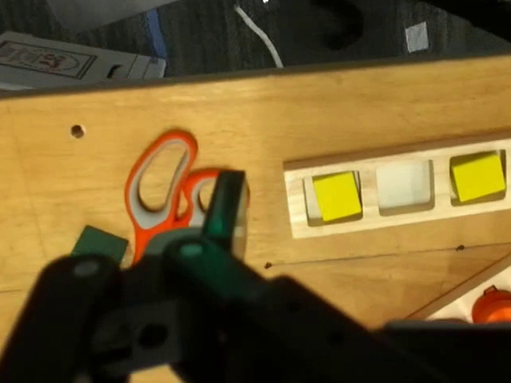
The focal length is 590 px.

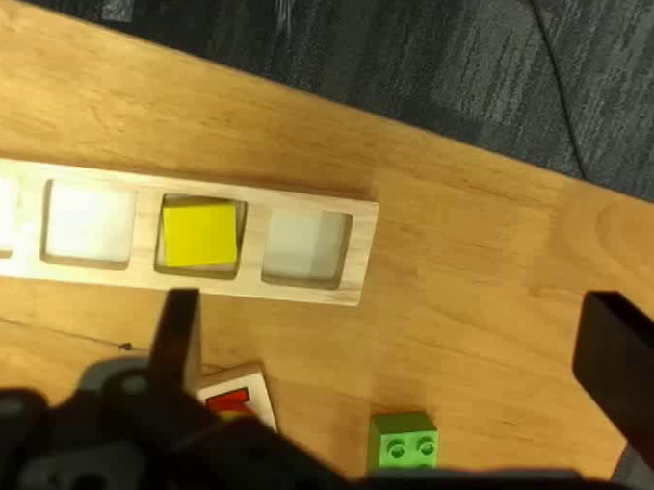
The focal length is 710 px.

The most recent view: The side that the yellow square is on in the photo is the left.
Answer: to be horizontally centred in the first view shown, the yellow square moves left.
